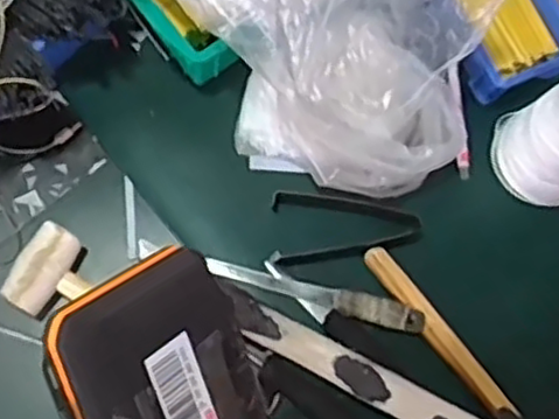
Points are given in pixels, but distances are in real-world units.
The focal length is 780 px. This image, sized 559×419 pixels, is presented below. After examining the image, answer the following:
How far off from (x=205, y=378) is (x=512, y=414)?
0.501 meters

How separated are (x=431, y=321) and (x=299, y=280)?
122mm

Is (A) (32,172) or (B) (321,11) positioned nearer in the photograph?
(B) (321,11)

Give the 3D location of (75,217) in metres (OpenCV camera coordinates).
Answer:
(-0.199, 0.008, 0.739)

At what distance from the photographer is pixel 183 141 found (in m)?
0.762

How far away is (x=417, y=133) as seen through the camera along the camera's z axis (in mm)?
769

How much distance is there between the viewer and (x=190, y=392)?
27.9 cm

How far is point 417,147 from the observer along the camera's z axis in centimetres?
74.0

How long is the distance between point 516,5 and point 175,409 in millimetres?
657

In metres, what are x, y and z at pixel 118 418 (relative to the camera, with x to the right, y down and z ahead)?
(-0.054, 0.069, 0.257)

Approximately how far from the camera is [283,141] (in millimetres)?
753

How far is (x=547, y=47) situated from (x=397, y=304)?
0.298 m

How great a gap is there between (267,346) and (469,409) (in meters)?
0.184

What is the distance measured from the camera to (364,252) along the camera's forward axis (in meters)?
0.747

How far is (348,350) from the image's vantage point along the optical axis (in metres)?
0.697

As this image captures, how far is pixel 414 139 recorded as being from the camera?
2.540 feet

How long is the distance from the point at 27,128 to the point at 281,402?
0.350 metres

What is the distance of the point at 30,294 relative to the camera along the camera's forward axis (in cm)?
66.9

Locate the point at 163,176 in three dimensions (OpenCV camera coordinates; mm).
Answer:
(-114, -32, 750)
